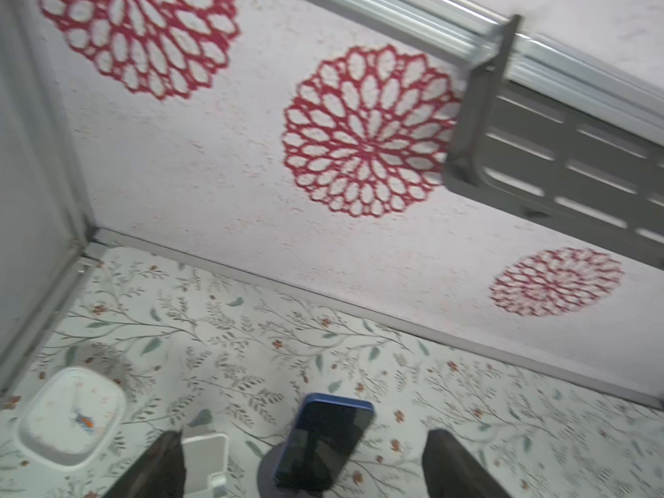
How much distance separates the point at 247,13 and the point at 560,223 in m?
0.32

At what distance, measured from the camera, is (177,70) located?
0.33m

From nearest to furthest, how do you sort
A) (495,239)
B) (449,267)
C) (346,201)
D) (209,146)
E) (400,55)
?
(400,55), (209,146), (346,201), (495,239), (449,267)

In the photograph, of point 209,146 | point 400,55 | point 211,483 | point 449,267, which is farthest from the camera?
point 449,267

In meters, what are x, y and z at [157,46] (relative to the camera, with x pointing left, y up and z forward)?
(0.170, 0.184, 0.318)

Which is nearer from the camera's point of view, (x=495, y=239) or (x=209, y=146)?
(x=209, y=146)

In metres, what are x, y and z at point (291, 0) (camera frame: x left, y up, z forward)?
(0.035, 0.196, 0.285)

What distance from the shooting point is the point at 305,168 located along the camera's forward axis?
407 mm

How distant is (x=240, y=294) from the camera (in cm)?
52.9

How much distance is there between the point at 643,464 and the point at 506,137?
2.141ft

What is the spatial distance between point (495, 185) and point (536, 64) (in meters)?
0.11

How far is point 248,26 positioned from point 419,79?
0.537ft

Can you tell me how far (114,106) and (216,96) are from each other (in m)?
0.13

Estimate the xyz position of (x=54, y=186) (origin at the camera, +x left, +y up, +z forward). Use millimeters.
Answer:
(383, 80, 436)

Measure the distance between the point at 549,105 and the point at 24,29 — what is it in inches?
19.44

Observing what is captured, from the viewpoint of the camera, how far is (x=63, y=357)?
398mm

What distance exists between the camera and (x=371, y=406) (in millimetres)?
300

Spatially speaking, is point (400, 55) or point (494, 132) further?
point (400, 55)

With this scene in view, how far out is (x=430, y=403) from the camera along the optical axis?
0.53 meters

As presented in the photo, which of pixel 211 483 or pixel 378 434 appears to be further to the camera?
pixel 378 434

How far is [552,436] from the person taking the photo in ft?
1.84

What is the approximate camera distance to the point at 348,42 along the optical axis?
305mm

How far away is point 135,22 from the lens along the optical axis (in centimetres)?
30.4
